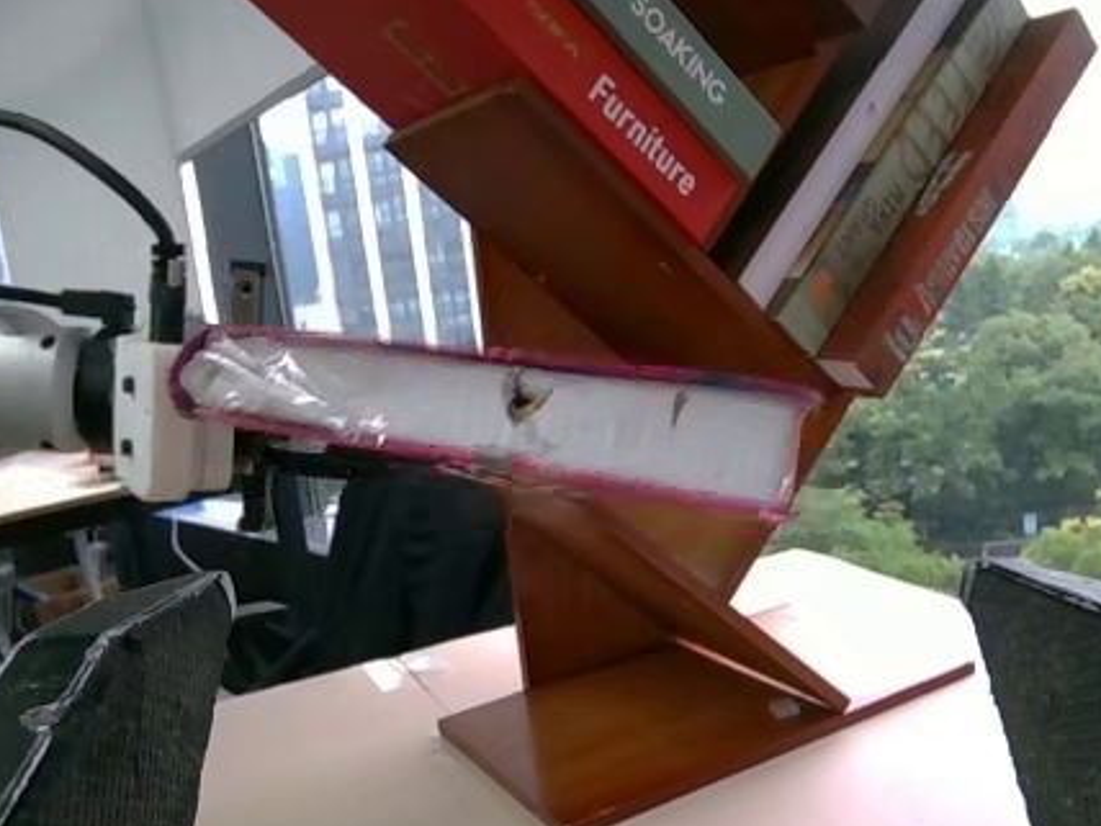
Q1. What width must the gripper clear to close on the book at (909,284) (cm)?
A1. 4 cm.

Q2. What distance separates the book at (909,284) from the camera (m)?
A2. 0.49 m.

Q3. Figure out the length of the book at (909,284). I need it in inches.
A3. 9 in.

